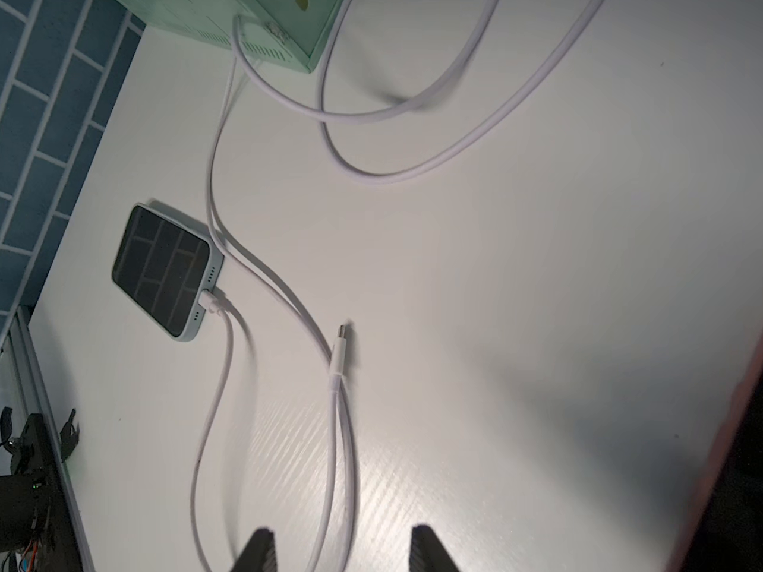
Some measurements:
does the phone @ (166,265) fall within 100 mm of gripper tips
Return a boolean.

false

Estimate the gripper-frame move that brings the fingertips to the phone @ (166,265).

127 mm to the left, 21 mm down, 226 mm forward

